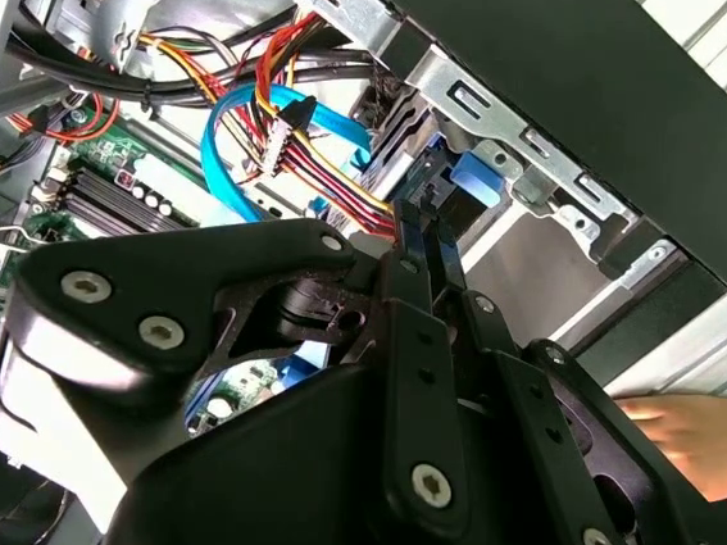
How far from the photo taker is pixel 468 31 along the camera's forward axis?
124mm

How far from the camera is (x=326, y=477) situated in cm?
6.8

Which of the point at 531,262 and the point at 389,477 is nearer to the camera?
the point at 389,477

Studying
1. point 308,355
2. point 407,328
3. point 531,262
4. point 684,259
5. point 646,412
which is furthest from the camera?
point 646,412

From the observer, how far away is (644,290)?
16.0 cm

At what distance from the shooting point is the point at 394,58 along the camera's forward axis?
132 mm

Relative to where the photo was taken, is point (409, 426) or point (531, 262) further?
point (531, 262)

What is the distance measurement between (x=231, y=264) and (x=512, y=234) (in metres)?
0.233

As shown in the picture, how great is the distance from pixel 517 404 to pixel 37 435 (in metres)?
0.075

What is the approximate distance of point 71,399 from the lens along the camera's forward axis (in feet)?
0.221

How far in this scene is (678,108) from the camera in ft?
0.425

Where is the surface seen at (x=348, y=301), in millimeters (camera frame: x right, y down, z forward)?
(-3, 7, 113)

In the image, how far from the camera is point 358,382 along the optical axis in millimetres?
87

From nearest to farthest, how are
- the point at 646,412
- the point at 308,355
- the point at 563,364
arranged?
the point at 563,364 → the point at 308,355 → the point at 646,412

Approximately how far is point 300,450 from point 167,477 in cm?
1.8

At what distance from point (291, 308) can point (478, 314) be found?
1.75 inches

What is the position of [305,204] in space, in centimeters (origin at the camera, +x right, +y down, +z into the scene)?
(-3.7, -4.3, 32.5)

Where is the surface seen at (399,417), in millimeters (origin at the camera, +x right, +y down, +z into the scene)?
(5, 21, 72)

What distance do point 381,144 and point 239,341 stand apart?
0.482 ft

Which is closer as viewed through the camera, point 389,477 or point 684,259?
point 389,477

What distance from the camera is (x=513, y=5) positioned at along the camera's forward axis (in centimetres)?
12.1

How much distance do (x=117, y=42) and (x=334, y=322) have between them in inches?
7.84

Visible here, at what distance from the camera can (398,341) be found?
8.8 centimetres
